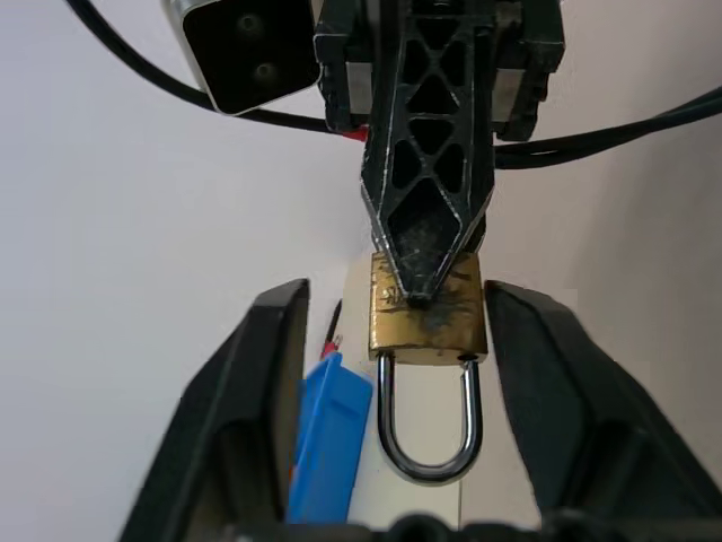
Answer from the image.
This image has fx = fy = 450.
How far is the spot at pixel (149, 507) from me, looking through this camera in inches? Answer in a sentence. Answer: The distance between the lens and the spot at pixel (149, 507) is 2.3 in.
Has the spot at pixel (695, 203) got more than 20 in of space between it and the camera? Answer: no
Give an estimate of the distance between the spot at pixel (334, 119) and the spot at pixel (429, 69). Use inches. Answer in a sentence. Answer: The straight-line distance between the spot at pixel (334, 119) and the spot at pixel (429, 69) is 1.9 in.
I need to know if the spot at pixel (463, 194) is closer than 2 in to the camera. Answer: no
